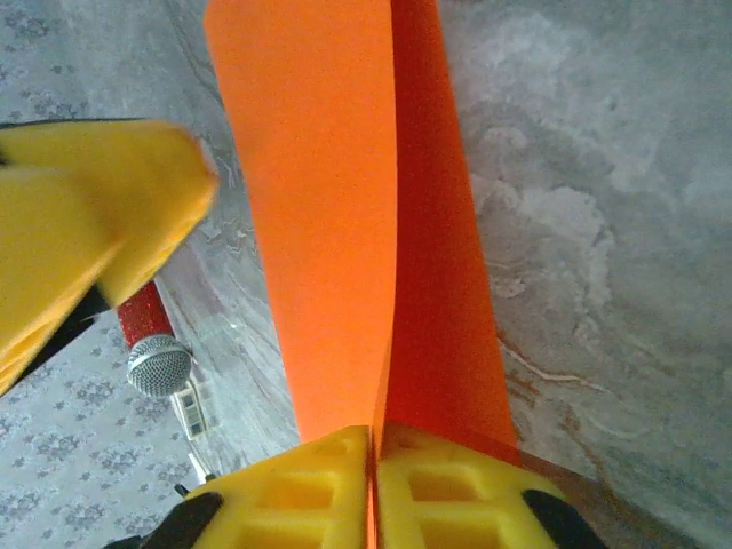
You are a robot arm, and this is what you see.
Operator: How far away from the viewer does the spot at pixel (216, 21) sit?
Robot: Close to 137 mm.
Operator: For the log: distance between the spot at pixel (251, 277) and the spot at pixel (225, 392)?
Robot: They're about 159 mm apart.
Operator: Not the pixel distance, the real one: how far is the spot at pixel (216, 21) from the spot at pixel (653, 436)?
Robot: Roughly 153 mm.
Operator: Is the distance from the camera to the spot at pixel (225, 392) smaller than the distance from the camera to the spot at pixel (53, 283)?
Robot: nope
